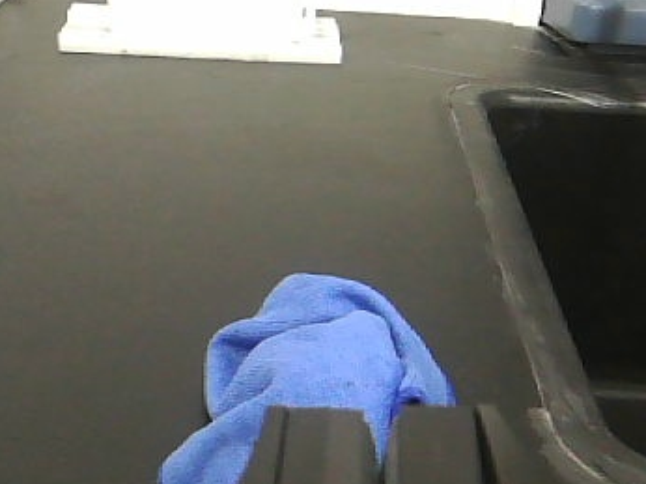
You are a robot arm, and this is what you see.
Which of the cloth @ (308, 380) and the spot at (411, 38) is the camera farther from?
the spot at (411, 38)

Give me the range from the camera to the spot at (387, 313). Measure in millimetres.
341 millimetres

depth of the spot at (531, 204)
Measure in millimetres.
729 millimetres

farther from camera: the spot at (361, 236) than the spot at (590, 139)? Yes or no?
no

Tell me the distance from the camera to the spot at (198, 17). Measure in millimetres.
737 millimetres

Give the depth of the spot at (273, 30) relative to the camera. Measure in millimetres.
746 millimetres

